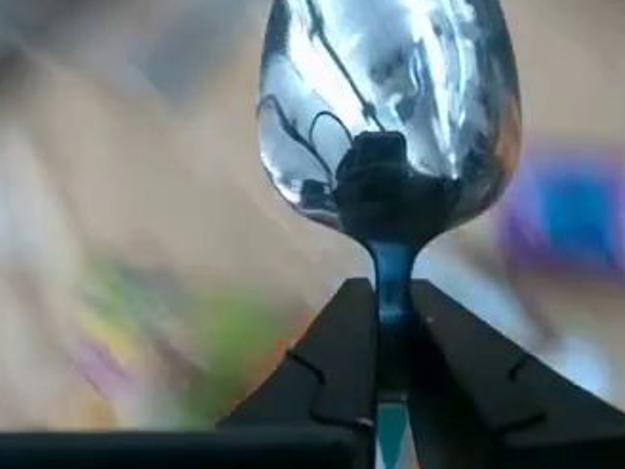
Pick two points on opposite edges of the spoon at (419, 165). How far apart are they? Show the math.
True size ≈ 3.9 cm
Endpoints: (263, 165), (513, 165)
Size in pixels = 513 − 263 = 250 px
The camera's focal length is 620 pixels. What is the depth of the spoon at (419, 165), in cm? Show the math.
Depth = focal length × true size / size in pixels = 620 × 3.9 / 250 = 9.7 cm
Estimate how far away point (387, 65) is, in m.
0.089
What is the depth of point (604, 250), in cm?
22.3
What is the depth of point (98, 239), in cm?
42.3
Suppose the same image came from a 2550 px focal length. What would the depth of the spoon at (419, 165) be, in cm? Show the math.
Depth = focal length × true size / size in pixels = 2550 × 3.9 / 250 = 39.8 cm
